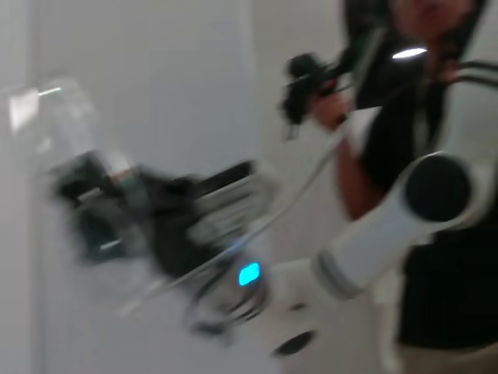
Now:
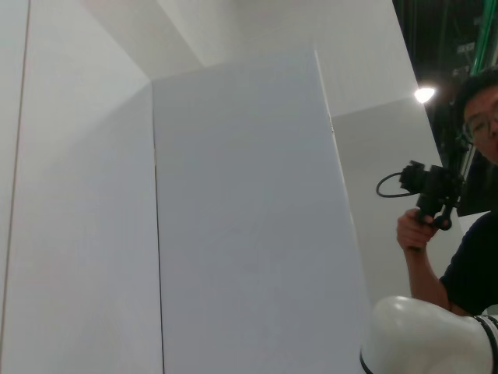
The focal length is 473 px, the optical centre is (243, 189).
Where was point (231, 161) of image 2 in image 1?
[123, 13]
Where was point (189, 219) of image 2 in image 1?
[72, 77]
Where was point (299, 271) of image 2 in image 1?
[195, 141]
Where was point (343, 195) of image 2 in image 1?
[247, 62]
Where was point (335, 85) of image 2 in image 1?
out of view
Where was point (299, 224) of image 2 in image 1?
[198, 90]
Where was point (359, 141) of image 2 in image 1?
[266, 19]
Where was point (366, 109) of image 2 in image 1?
out of view
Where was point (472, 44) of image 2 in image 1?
out of view
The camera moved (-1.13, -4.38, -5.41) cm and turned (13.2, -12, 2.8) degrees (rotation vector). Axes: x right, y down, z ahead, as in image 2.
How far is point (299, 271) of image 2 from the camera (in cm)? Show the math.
In image 1: (195, 141)
Lens distortion: small
Without the rotation = (195, 141) rotated by (-13.2, 12, -2.8) degrees = (295, 251)
Disparity in y = 251 - 271 = -20 px
Pixels from centre = 251 - 189 = 62 px
Depth = (focal length * move down - pixels from centre * move ahead) / disparity = (473 * (-4.38) - 62 * (-5.41)) / (-20) = (-2071.74 - (-335.42)) / (-20) = -1736.32 / (-20) = 86.8 cm
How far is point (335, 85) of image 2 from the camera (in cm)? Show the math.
In image 1: out of view, so can't triangulate
Depth by eye: about 221.5 cm
